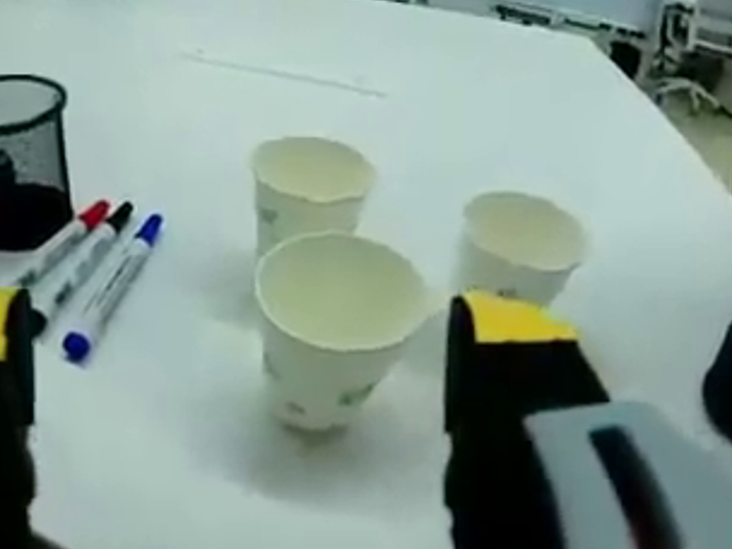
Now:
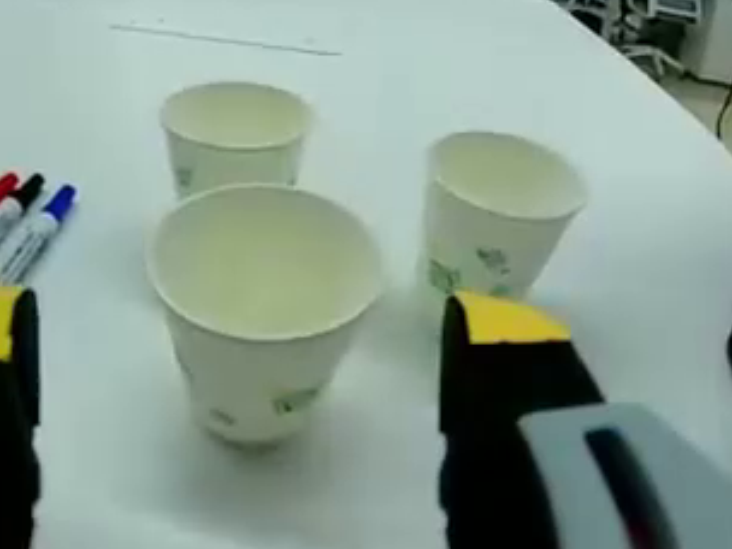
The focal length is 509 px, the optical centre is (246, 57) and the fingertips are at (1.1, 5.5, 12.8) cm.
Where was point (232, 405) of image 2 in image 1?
[304, 399]
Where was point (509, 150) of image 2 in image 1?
[531, 210]
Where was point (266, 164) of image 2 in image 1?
[337, 213]
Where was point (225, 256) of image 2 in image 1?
[305, 286]
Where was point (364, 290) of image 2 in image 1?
[411, 317]
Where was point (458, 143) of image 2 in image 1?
[490, 202]
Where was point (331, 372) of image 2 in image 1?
[382, 378]
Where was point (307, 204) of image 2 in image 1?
[371, 250]
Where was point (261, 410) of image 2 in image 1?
[328, 403]
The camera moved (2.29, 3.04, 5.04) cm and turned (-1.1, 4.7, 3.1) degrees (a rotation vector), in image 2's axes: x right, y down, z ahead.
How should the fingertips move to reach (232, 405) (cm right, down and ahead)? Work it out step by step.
In image 1: (304, 399)
Lens distortion: too large to triangulate
Estimated depth ≈ 13.4 cm
Right of the camera ≈ -0.5 cm
Down from the camera ≈ 11.1 cm
From the fingertips = (right, down, depth) − fingertips = (-0.5, 11.1, 13.4) − (1.1, 5.5, 12.8) = (-1.6, 5.6, 0.6) cm
Would the fingertips close on that exact spot? no
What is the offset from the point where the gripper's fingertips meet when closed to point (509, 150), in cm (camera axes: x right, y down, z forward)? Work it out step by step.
In image 1: (531, 210)
Lens distortion: too large to triangulate
Estimated depth ≈ 21.7 cm
Right of the camera ≈ 12.5 cm
Down from the camera ≈ 4.5 cm
From the fingertips = (right, down, depth) − fingertips = (12.5, 4.5, 21.7) − (1.1, 5.5, 12.8) = (11.4, -1.0, 8.9) cm
Would the fingertips close on that exact spot? no
